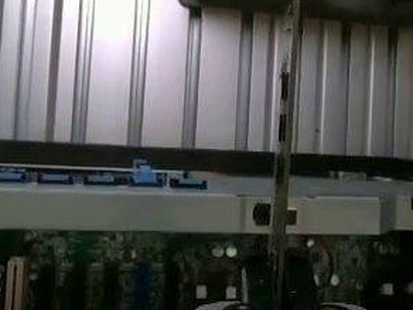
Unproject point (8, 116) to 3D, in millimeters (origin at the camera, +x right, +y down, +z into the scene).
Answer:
(-135, -27, 385)

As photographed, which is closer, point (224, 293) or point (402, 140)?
point (224, 293)

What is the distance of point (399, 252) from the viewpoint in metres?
0.42

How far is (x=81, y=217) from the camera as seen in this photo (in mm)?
233

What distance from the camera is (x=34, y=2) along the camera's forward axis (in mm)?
386

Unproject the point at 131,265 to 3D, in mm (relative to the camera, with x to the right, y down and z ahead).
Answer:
(-50, 75, 389)

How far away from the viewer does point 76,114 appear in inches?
15.45

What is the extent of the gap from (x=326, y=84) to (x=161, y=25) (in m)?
0.13

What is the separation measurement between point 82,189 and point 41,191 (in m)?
0.02

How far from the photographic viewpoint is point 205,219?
0.24 metres

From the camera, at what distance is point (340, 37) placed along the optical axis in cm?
42.5

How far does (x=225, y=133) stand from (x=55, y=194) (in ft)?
0.65

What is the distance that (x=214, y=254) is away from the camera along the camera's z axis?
391 mm

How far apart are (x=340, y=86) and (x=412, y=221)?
0.567 ft

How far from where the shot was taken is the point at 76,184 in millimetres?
248

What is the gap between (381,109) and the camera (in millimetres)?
431

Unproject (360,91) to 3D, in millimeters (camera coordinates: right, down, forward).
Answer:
(120, -50, 428)

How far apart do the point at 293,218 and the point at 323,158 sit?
0.17 m

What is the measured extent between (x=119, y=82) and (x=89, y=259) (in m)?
0.12

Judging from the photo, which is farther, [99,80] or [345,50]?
[345,50]

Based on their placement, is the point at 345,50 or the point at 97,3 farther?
the point at 345,50
